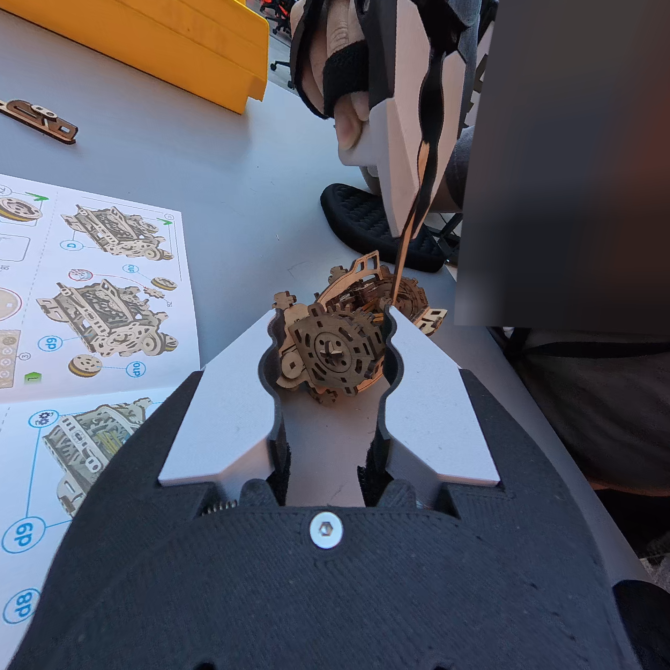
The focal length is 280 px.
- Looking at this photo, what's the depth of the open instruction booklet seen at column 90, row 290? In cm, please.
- About 15.2cm.
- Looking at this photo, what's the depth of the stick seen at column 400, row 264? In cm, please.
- About 17.2cm.
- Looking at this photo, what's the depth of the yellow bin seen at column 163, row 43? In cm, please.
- About 30.9cm.
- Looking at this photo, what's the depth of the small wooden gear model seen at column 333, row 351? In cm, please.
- About 14.0cm.
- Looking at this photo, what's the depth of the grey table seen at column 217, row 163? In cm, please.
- About 29.1cm.
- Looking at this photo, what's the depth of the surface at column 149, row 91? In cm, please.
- About 30.9cm.
